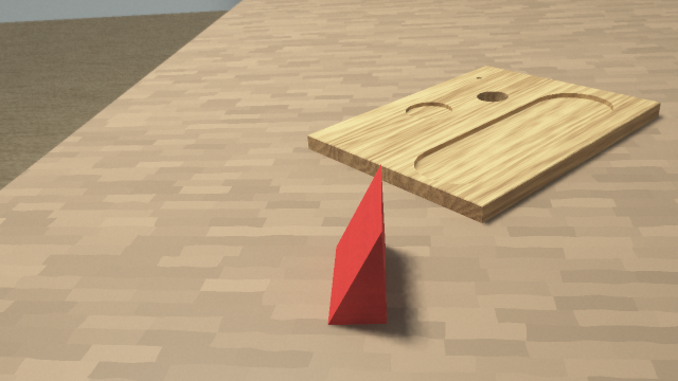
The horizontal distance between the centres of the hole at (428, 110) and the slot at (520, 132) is 7.2 cm.
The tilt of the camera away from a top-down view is 62°.
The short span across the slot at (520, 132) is 5.2 cm.
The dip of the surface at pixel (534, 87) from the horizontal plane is 0°.
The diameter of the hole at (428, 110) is 3.3 cm.
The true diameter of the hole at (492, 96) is 2.3 cm.
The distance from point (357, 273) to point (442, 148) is 16.6 cm.
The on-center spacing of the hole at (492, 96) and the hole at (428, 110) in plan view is 5.2 cm.
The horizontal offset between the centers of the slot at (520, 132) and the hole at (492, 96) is 6.9 cm.
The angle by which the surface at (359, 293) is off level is 90°.
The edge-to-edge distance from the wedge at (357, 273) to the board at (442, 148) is 4.8 cm.
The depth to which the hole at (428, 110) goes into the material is 0.3 cm.
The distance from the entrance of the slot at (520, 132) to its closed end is 0.4 cm.
